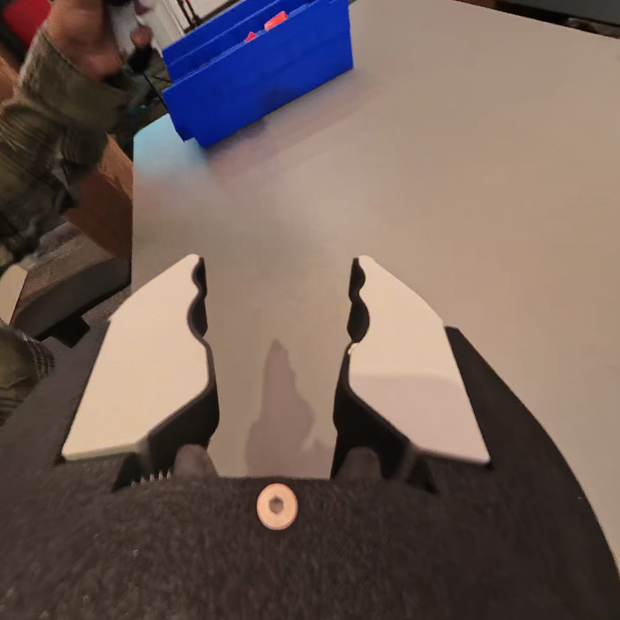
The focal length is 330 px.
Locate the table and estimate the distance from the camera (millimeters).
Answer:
[438, 187], 310 millimeters

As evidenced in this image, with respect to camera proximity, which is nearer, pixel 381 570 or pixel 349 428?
pixel 381 570

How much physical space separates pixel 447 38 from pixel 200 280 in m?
0.53

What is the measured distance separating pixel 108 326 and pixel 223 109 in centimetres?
48.5

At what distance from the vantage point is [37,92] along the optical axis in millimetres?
299

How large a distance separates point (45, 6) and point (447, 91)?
2.313ft

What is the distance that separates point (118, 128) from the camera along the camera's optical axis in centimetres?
193.0

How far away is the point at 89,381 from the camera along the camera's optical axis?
0.229 feet

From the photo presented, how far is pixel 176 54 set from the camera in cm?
52.8

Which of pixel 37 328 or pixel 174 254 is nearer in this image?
pixel 174 254

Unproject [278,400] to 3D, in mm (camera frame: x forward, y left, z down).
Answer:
(257, 28, 68)

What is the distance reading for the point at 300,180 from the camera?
381 mm

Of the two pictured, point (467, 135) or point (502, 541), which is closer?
point (502, 541)

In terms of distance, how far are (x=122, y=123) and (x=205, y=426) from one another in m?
2.55

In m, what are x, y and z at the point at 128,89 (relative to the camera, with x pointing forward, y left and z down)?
(0.338, 0.214, -0.257)

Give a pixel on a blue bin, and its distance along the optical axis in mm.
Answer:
(261, 82), 439 mm

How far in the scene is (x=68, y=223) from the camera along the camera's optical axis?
2.15m

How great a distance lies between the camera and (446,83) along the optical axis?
38.4cm

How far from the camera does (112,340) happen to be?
8.0 cm
